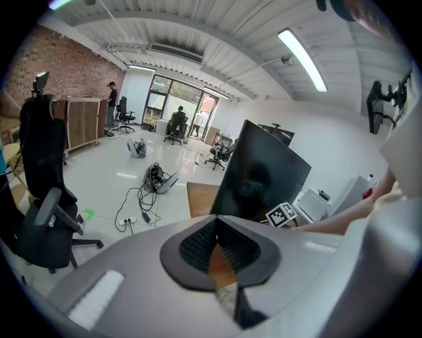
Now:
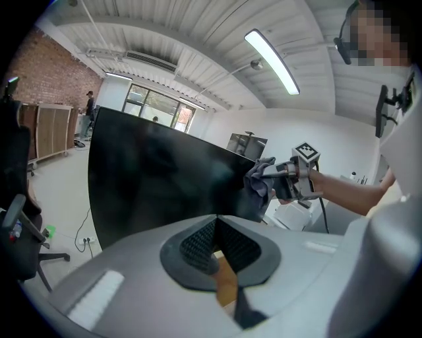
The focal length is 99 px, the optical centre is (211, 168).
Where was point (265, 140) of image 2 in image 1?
[292, 134]
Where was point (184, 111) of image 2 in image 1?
[207, 100]
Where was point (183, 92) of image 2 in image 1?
[207, 81]
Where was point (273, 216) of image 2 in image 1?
[297, 205]
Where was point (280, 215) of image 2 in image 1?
[303, 205]
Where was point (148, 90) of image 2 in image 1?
[171, 80]
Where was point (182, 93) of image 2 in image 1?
[205, 82]
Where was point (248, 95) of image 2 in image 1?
[275, 86]
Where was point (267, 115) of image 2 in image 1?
[294, 108]
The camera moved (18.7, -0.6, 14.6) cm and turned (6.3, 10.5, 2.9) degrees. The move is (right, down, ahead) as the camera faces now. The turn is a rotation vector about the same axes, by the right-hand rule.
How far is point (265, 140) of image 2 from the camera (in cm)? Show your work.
Same point in image 1: (292, 134)
Lens distortion: too large to triangulate
Depth ~ 183.4 cm
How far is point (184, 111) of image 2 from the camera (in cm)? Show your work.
Same point in image 1: (207, 100)
Lens distortion: too large to triangulate
Depth ~ 452.0 cm
